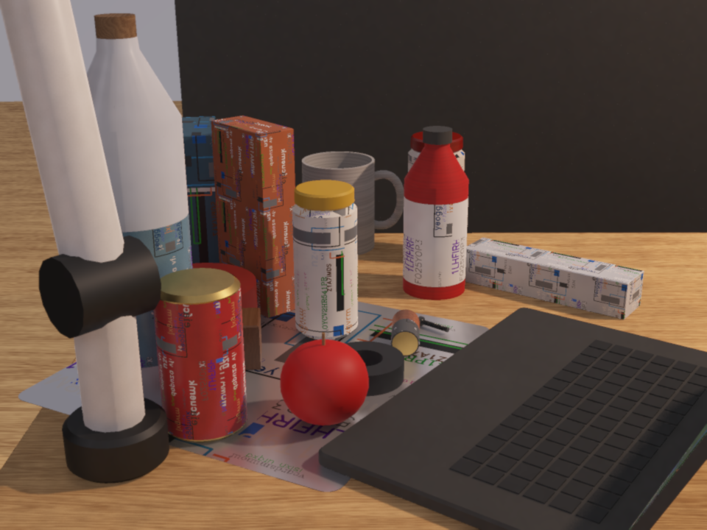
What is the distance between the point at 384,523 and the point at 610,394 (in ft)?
0.802

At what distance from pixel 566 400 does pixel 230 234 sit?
0.390 metres

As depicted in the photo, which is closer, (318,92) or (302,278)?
(302,278)

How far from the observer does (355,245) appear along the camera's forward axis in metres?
0.881

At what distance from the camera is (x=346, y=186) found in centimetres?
87.4

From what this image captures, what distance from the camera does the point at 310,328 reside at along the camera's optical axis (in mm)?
893

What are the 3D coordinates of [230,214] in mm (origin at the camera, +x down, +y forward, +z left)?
(-51, 957, 124)

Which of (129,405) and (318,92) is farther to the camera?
(318,92)

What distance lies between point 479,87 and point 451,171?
0.477 m

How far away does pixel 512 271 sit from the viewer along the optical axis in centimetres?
99.9

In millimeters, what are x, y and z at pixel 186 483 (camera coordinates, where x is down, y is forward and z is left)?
(156, 674, 119)

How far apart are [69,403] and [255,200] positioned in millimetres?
262

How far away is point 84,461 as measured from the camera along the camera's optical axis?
0.667m

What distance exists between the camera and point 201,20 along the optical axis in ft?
4.485

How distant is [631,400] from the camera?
29.86 inches

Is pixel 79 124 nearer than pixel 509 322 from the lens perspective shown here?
Yes

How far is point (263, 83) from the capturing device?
1.397 meters
